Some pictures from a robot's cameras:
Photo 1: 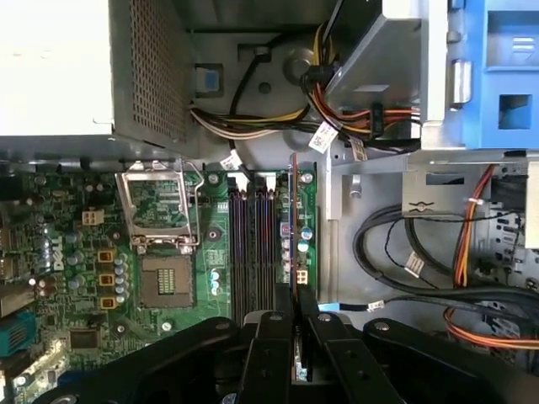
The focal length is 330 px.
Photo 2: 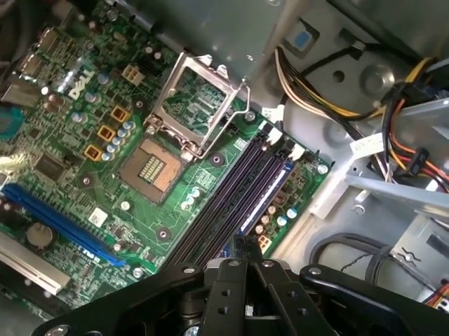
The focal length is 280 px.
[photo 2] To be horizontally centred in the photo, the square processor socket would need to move right.
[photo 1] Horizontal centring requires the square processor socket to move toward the right.
